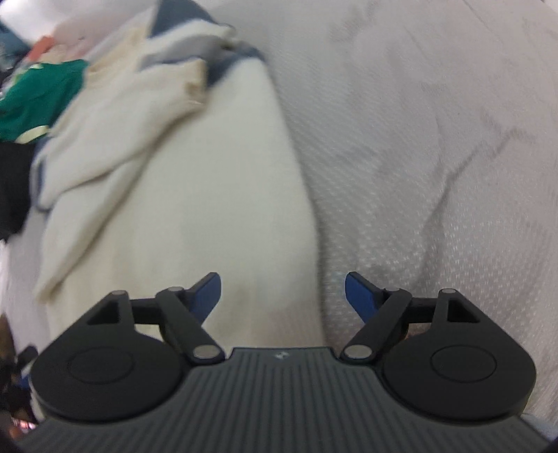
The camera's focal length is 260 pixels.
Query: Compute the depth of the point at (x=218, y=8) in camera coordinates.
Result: 35.0cm
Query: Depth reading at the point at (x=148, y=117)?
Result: 22.7cm
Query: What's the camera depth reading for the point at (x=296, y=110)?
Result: 21.4cm
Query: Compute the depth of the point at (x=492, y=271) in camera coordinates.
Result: 13.8cm
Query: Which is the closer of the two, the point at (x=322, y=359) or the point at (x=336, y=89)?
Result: The point at (x=322, y=359)
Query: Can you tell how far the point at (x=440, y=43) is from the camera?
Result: 20.0cm
